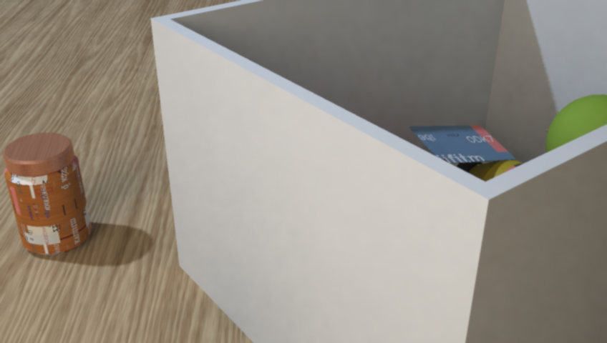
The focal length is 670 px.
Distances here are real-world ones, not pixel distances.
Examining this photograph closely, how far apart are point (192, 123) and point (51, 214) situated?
18.3cm

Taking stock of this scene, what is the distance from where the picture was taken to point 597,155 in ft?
1.018

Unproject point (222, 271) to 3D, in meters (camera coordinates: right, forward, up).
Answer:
(-0.061, 0.508, -0.076)

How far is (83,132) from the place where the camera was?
80.7cm

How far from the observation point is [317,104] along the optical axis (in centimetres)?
34.5

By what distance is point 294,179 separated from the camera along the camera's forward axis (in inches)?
15.04

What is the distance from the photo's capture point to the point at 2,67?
0.992 metres

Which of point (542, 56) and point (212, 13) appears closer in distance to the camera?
point (212, 13)

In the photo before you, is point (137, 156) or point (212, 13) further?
point (137, 156)

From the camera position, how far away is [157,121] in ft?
2.737

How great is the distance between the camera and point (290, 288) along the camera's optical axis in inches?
16.83

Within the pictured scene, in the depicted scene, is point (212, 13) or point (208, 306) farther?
point (208, 306)

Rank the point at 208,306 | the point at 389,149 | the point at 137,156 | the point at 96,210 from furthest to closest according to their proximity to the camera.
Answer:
the point at 137,156 → the point at 96,210 → the point at 208,306 → the point at 389,149

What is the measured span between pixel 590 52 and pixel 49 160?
500mm

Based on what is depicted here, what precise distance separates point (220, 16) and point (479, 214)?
29.1cm

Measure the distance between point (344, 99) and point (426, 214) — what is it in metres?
0.323

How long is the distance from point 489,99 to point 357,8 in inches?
9.70

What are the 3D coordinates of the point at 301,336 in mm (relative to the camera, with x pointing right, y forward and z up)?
(-1, 436, -108)

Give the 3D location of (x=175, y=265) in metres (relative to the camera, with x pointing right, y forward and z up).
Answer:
(-0.111, 0.584, -0.082)

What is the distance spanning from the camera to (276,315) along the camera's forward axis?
1.496 feet

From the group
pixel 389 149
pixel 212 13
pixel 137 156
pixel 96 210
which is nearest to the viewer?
pixel 389 149

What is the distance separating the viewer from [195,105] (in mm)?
458

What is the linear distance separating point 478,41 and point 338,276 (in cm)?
40.9
